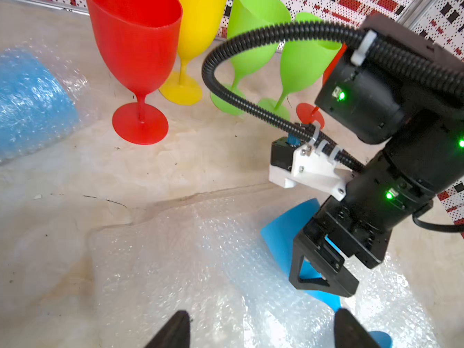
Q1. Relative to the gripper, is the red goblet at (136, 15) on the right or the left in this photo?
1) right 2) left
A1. 2

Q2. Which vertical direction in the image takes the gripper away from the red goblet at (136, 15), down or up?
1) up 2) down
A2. 2

